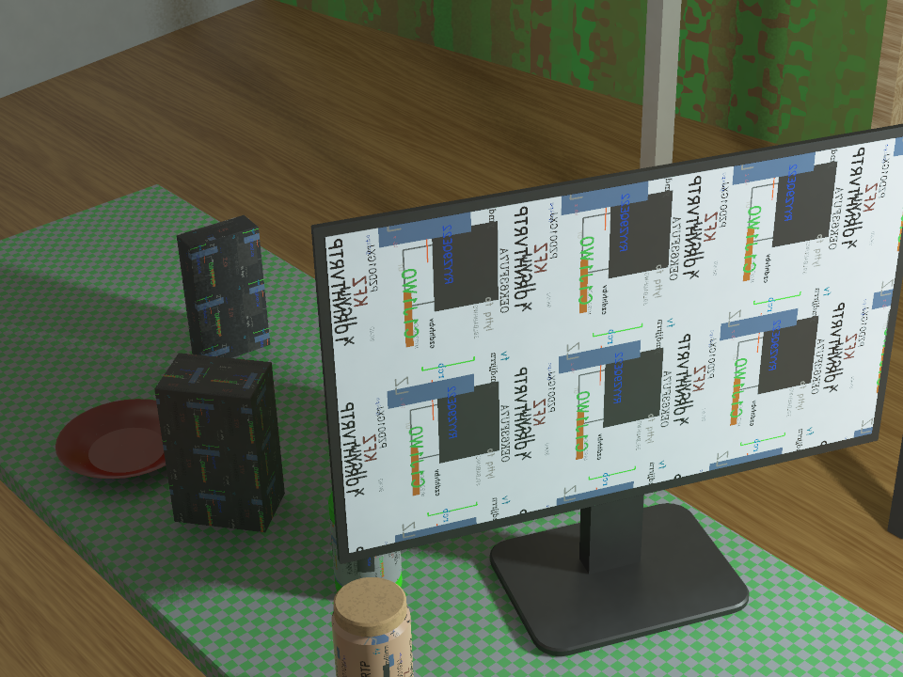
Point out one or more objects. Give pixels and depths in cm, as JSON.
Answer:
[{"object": "jar", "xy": [372, 630], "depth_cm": 127.5}, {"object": "box", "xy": [221, 441], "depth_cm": 154.1}]

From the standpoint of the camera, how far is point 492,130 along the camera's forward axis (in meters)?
4.53

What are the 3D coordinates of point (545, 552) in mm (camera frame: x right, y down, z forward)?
(93, 214, 1541)

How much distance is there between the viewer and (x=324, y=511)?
1.62 m

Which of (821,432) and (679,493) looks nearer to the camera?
(821,432)

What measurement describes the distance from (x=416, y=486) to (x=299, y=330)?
23.50 inches

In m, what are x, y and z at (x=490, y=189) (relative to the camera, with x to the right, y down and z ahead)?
(0.106, -0.406, 4.199)

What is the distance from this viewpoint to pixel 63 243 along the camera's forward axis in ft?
7.03

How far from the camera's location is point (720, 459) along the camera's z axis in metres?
1.48

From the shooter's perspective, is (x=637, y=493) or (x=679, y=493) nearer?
(x=637, y=493)

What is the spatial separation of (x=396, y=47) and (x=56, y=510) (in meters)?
3.66

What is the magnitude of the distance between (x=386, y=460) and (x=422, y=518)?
0.261 ft

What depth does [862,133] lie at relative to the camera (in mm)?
1339

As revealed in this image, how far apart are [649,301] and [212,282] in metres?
0.65

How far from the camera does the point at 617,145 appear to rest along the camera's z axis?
4.42m

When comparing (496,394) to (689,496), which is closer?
(496,394)

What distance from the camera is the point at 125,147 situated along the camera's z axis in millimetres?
4488

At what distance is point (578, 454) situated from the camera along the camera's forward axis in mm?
1416
